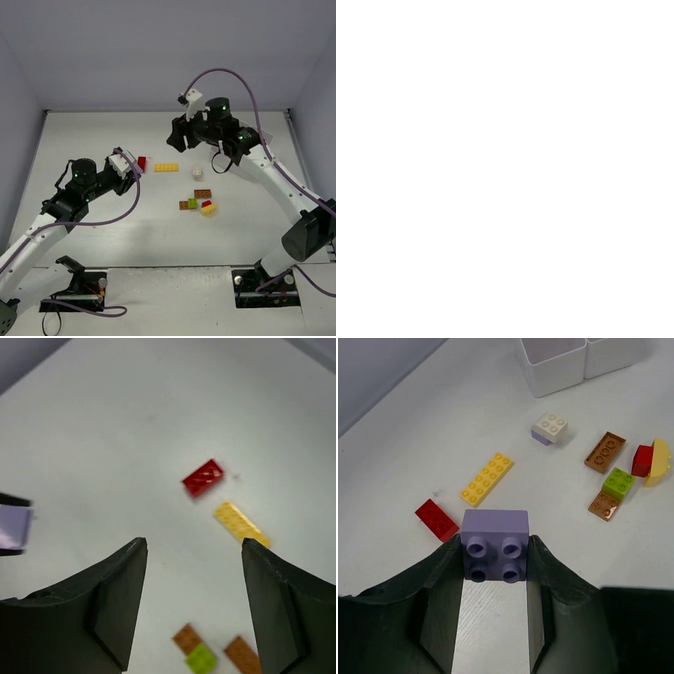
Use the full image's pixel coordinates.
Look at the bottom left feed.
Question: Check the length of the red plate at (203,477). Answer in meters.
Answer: 0.066

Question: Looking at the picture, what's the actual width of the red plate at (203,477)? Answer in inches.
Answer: 1.4

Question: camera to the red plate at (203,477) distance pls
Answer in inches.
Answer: 17.3

